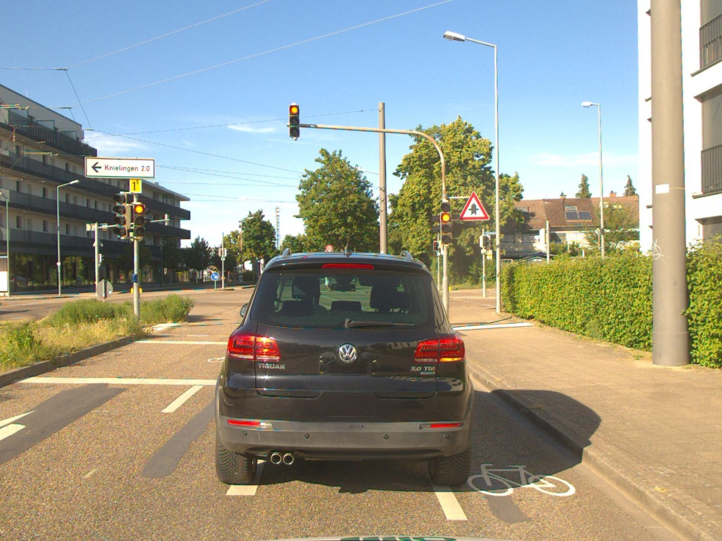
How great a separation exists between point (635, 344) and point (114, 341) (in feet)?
32.8

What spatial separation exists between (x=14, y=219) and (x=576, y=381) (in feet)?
200

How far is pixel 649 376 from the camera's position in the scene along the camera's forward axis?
9701 millimetres

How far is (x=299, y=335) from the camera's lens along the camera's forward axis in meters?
4.69

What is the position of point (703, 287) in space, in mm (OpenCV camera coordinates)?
(4971, 231, 10575)

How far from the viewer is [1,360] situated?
1048cm

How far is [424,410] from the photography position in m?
4.60

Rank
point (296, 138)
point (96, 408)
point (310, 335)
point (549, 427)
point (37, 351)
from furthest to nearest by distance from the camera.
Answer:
point (296, 138) > point (37, 351) > point (96, 408) > point (549, 427) > point (310, 335)

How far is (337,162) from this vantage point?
6762cm

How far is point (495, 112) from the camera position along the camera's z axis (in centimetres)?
2353

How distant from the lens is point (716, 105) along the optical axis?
1707 cm

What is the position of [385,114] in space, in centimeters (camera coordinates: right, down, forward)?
(173, -1059, 5184)

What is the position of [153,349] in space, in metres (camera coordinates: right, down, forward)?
(-4.07, 1.47, 14.27)

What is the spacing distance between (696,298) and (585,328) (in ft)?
16.8

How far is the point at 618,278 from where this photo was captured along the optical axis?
1357cm

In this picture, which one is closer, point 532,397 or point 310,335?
point 310,335

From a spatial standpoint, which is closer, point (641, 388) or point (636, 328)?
point (641, 388)

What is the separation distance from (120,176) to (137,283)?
58.3 m

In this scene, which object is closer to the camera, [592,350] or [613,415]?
[613,415]

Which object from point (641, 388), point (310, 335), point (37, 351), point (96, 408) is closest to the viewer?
point (310, 335)

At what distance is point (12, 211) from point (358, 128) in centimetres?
4927

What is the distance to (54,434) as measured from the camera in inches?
270

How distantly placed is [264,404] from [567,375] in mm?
6435
